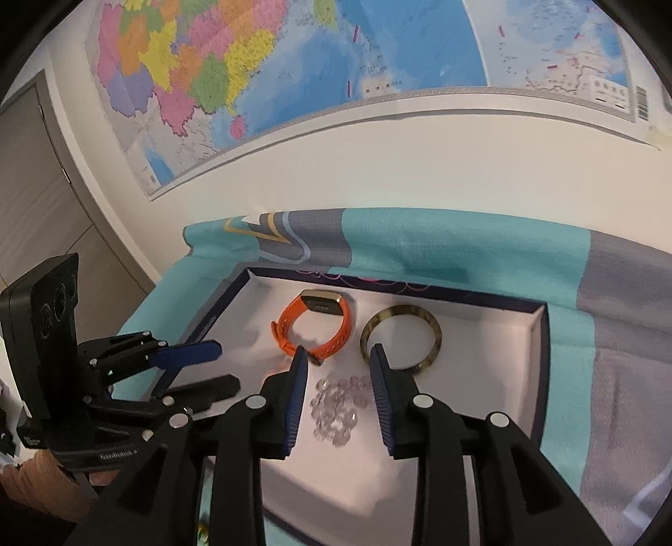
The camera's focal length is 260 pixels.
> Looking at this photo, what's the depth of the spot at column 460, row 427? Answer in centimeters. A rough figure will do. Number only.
6
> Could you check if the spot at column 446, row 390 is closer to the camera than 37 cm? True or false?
true
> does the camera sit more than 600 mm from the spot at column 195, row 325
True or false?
false
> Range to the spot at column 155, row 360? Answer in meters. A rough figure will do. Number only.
0.15
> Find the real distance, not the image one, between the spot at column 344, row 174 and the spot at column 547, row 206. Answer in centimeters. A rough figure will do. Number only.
20
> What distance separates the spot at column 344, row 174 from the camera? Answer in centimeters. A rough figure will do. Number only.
25
